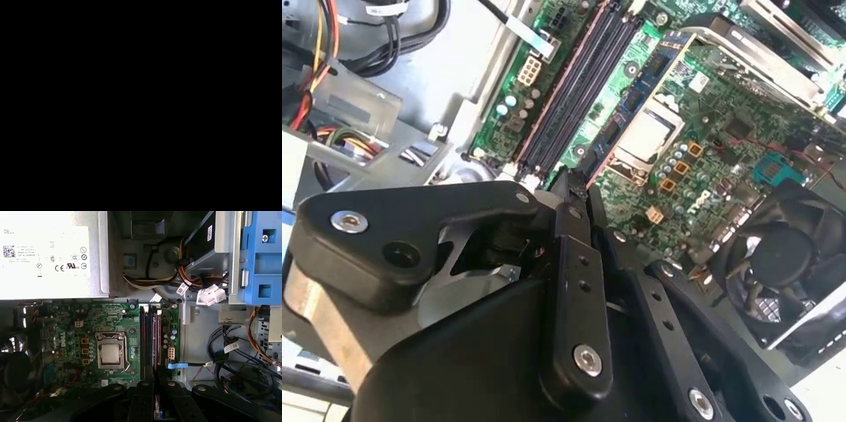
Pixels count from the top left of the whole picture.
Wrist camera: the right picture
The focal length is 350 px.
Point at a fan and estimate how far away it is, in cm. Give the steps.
Pixel: (784, 263)
Edges: (731, 301), (839, 211)
Span in the image = √((839 − 731)² + (301 − 211)²) = 141 px
Actual span ≈ 9.2 cm
Depth = focal length × actual span / span in the image = 350 × 9.2 / 141 = 22.8 cm
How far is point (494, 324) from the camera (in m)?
0.070
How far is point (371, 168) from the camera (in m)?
0.208
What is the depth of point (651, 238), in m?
0.337
